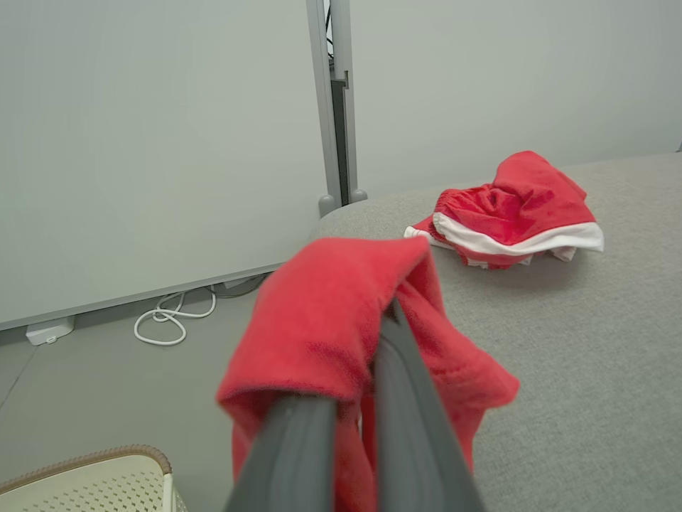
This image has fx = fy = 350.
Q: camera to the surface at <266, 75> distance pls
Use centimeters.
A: It's roughly 64.7 cm from the lens.
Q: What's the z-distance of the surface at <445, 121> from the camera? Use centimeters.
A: Estimated at 77.2 cm.
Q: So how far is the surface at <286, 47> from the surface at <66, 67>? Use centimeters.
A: The distance is about 36.8 cm.
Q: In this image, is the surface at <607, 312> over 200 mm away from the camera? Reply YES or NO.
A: YES
